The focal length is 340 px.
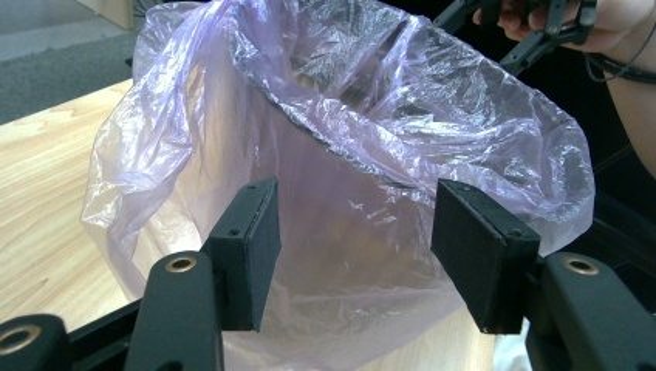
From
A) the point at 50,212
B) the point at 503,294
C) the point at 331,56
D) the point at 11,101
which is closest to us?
the point at 503,294

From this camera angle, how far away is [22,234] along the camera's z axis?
0.301 m

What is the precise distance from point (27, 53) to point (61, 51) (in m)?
0.116

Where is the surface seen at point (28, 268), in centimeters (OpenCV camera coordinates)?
(-25.6, 7.1, 28.5)

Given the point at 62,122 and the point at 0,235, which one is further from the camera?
the point at 62,122

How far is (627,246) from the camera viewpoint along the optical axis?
0.419 metres

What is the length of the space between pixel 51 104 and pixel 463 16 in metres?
1.500

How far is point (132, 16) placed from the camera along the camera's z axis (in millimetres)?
1747

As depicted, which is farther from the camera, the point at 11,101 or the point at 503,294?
the point at 11,101

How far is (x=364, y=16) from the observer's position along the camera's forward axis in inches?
9.99

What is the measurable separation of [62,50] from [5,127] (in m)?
1.469

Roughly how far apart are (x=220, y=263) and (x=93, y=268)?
30.5 centimetres

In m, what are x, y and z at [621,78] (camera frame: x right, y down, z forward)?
(0.312, -0.115, 0.354)

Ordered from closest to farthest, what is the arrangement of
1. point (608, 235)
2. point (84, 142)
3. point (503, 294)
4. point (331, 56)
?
1. point (503, 294)
2. point (331, 56)
3. point (84, 142)
4. point (608, 235)

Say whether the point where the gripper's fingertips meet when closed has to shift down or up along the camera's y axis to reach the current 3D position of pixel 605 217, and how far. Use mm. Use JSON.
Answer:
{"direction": "down", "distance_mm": 33}

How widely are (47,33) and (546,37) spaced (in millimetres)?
2000

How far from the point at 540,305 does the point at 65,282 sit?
1.156 ft

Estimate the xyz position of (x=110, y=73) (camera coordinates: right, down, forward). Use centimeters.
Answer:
(-95.8, -49.6, 146.7)

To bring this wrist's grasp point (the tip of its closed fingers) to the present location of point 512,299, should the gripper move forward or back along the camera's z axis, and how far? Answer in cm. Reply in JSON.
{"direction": "back", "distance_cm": 4.3}

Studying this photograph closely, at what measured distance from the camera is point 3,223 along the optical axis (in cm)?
30.2

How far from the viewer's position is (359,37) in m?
0.253

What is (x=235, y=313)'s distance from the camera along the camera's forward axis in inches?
2.85

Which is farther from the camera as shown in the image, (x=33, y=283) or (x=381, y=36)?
(x=33, y=283)

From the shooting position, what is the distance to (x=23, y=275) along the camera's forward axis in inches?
11.01

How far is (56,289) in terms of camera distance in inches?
11.04

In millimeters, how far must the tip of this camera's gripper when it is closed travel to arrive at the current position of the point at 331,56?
170

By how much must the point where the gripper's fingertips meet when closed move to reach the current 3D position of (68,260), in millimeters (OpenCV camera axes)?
(-242, 60, 185)
